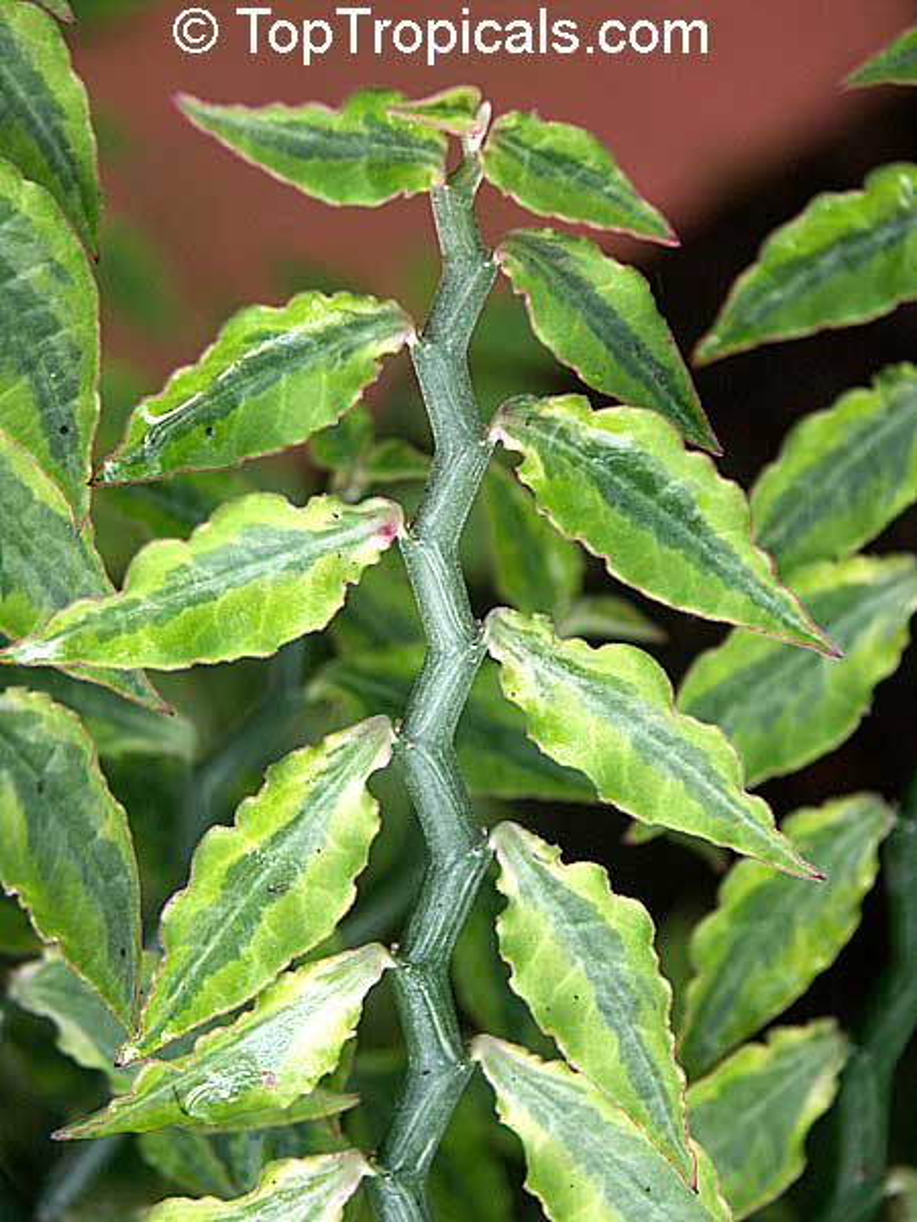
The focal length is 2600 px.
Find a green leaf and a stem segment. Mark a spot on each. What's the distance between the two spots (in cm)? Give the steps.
Green leaf: pixel (594, 982), depth ≈ 35.3 cm
Stem segment: pixel (443, 705), depth ≈ 36.1 cm
Offset in the image plane ≈ 4.3 cm
Depth offset = 36.1 - 35.3 = 0.8 cm
Distance = √(offset in the image plane² + depth offset²) = √(4.3² + 0.8²) = 4.4 cm
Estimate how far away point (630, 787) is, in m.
0.35
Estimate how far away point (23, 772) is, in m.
0.38
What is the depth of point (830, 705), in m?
0.44
